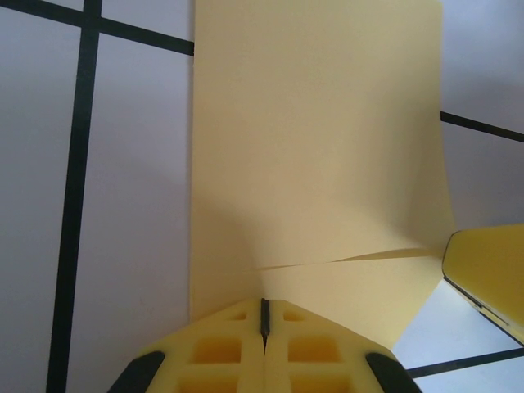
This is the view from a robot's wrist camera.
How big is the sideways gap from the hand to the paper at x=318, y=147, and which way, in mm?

right 17 mm

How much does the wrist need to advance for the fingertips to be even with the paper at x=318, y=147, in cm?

3.3 cm

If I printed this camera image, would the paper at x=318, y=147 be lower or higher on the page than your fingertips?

higher

